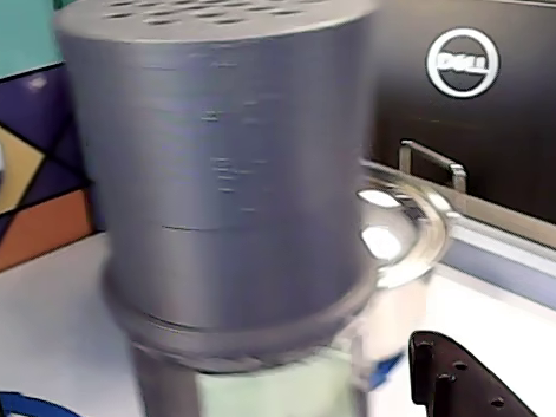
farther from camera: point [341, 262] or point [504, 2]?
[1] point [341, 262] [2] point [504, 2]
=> [2] point [504, 2]
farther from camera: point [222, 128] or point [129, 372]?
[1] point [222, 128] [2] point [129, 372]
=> [2] point [129, 372]
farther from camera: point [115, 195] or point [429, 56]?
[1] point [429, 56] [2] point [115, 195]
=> [1] point [429, 56]
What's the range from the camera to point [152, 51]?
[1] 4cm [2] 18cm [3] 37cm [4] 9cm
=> [4] 9cm
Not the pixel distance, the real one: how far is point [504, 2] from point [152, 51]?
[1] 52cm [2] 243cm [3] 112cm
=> [1] 52cm
